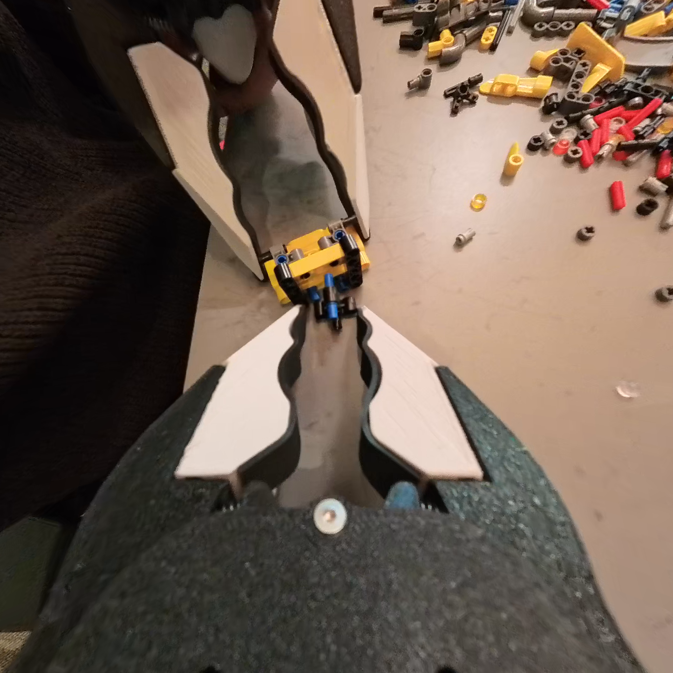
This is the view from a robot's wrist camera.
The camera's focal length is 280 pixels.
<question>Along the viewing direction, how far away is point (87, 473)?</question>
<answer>192 mm</answer>
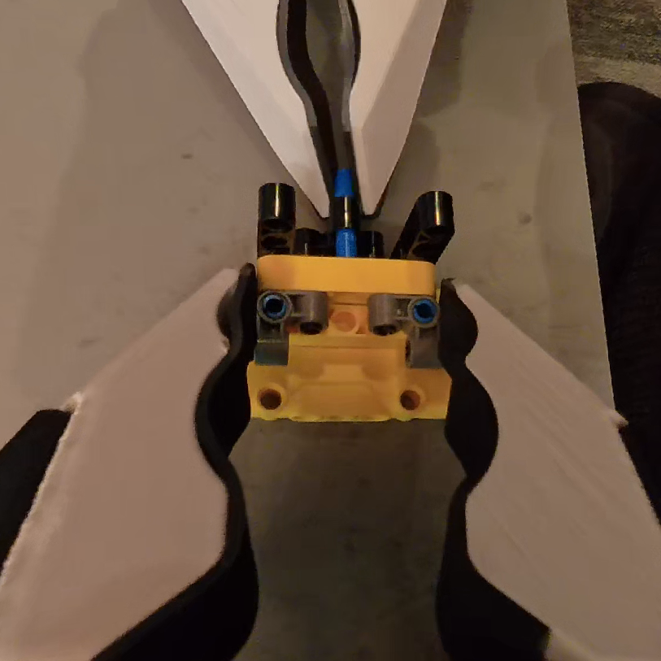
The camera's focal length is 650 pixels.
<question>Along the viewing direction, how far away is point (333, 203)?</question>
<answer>151 mm</answer>
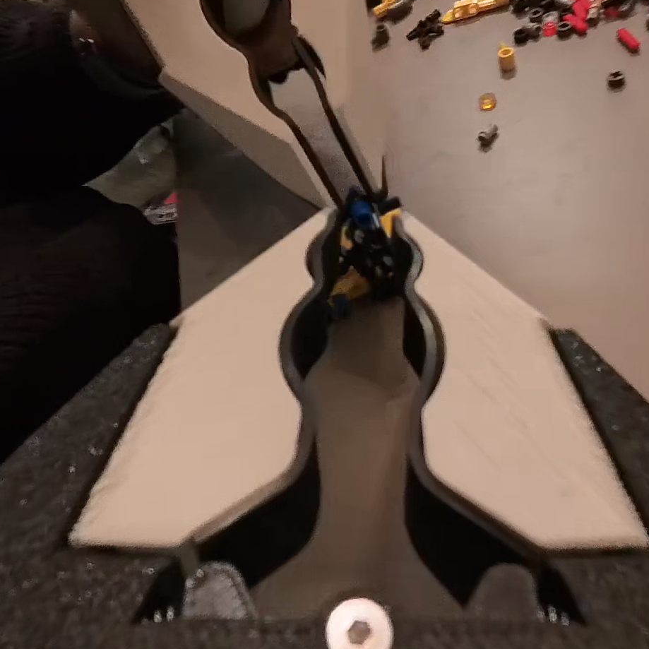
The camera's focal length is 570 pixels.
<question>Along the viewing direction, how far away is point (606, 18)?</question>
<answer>256 mm</answer>
